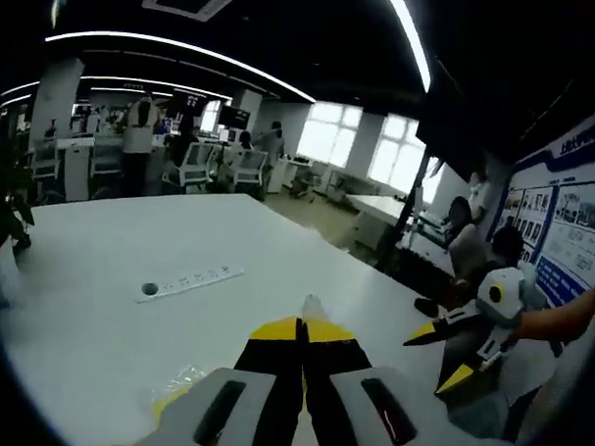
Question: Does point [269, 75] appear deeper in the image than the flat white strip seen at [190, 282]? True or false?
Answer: true

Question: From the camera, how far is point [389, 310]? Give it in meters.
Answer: I'd say 0.536 meters.

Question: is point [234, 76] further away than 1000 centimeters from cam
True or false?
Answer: false

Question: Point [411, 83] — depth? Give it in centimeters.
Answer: Around 279.4 centimeters.

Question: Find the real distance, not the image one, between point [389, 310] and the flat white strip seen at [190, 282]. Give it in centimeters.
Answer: Roughly 55.1 centimeters in a straight line.

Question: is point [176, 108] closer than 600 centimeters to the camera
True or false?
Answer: true

